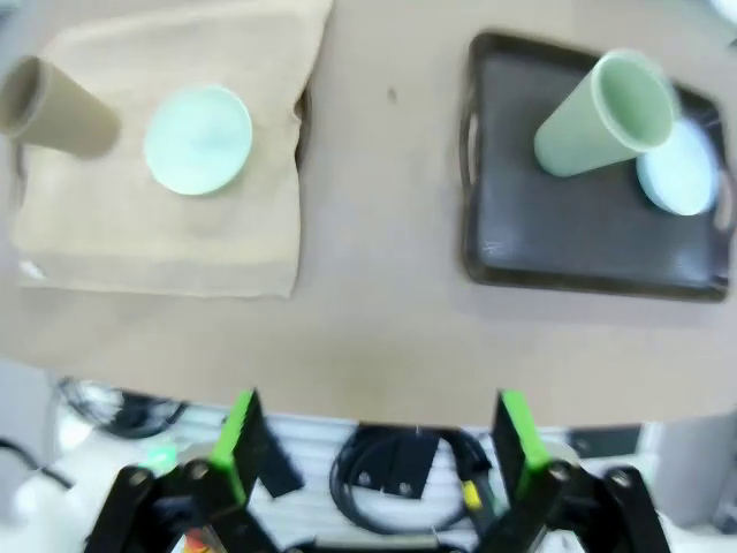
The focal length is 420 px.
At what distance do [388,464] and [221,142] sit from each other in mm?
482

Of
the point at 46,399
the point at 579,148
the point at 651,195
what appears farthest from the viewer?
the point at 46,399

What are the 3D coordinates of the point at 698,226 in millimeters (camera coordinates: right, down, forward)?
(430, -79, 433)

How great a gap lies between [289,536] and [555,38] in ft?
2.71

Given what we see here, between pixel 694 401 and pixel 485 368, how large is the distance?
33.7 centimetres

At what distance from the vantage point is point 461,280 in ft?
1.43

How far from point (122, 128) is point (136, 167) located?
0.06 metres

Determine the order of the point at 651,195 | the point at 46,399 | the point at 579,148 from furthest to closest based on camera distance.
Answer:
the point at 46,399 → the point at 651,195 → the point at 579,148

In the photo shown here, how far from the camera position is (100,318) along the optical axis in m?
0.43

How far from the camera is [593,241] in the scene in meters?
0.43

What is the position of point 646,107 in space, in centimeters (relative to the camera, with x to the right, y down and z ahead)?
(24.6, -16.1, 29.7)

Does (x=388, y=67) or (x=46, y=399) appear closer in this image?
(x=388, y=67)

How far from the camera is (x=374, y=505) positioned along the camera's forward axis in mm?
591

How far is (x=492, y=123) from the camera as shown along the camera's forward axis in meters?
0.42

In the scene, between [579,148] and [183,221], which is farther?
[183,221]

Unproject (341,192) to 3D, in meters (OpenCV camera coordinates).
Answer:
(-0.034, -0.097, 0.431)

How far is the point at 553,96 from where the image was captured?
424 mm

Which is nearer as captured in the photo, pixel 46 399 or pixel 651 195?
pixel 651 195

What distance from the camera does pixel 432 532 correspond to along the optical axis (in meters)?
0.59

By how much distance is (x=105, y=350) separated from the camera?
43.5cm

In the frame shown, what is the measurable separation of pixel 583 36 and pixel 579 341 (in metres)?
0.39

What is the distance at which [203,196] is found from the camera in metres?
0.42

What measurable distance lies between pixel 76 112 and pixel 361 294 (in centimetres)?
36.3
